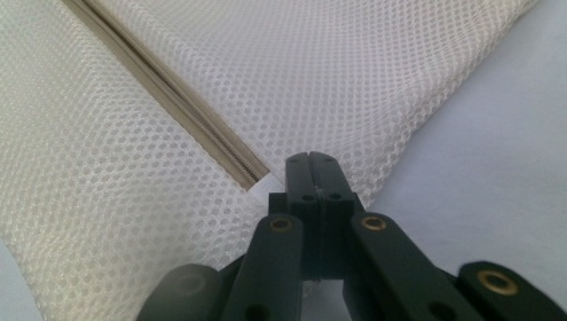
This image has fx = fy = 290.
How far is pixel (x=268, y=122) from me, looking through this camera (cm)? 11.2 centimeters.
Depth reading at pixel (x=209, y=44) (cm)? 15.9 centimeters.
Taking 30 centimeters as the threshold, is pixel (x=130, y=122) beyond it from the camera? No.
